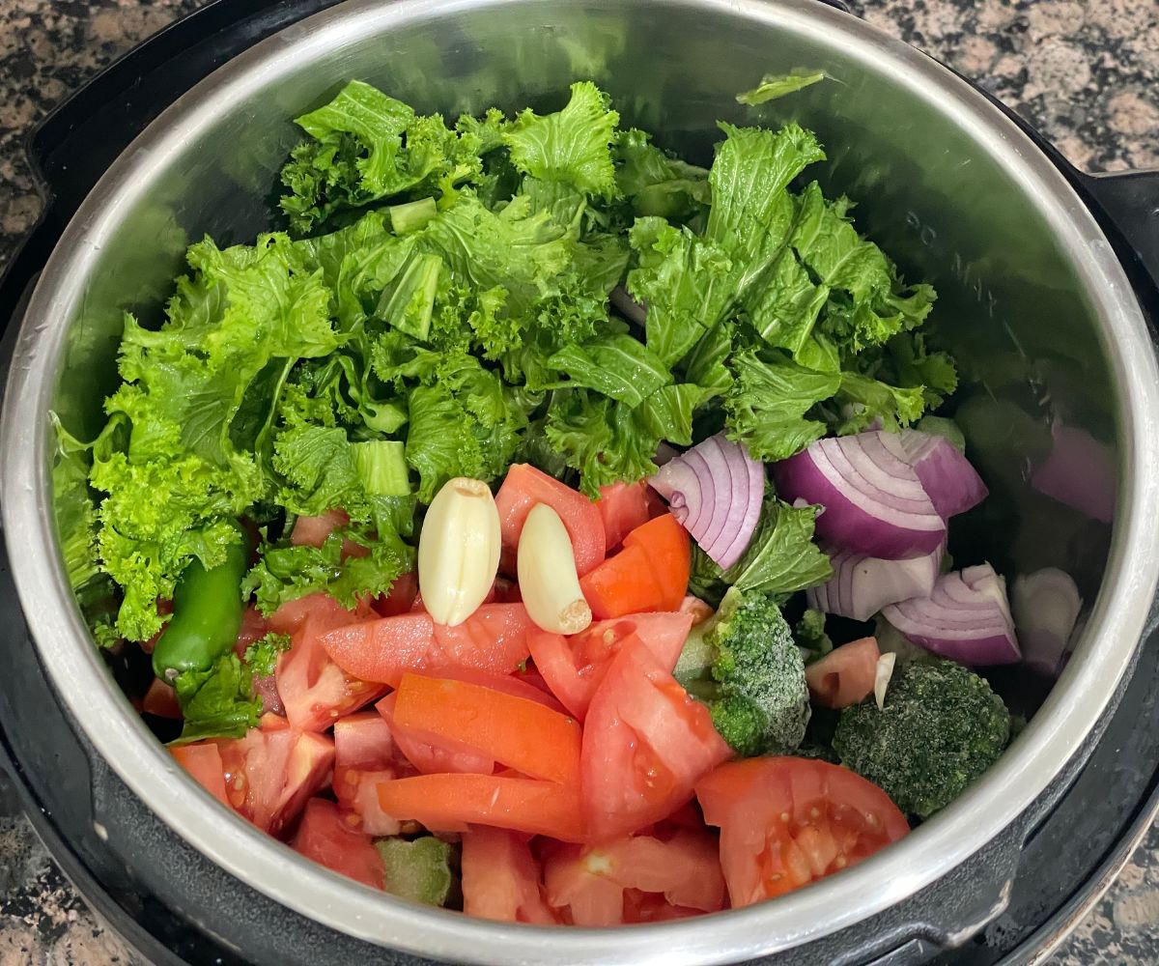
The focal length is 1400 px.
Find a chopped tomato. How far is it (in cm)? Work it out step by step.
Position in the image: (794, 822)
Edges: (708, 822), (903, 815)
Size in pixels = √((903 - 708)² + (822 - 815)²) = 195 px
True size ≈ 4.2 cm
Distance from the camera = focal length × true size / size in pixels = 1400 × 4.2 / 195 = 30.2 cm
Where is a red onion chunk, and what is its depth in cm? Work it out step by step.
Position in the image: (864, 496)
Edges: (793, 456), (944, 541)
Size in pixels = √((944 - 793)² + (541 - 456)²) = 173 px
True size ≈ 4.3 cm
Distance from the camera = focal length × true size / size in pixels = 1400 × 4.3 / 173 = 34.8 cm
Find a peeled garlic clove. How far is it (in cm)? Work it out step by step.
Position in the image: (458, 550)
Edges: (447, 625), (468, 479)
Size in pixels = √((468 - 447)² + (625 - 479)²) = 148 px
True size ≈ 3.4 cm
Distance from the camera = focal length × true size / size in pixels = 1400 × 3.4 / 148 = 32.2 cm
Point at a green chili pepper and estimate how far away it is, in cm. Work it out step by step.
Position in the image: (203, 614)
Edges: (167, 681), (244, 538)
Size in pixels = √((244 - 167)² + (681 - 538)²) = 162 px
True size ≈ 3.7 cm
Distance from the camera = focal length × true size / size in pixels = 1400 × 3.7 / 162 = 32.0 cm
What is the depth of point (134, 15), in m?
0.383
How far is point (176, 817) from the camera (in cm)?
26.7
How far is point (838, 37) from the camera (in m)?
0.314
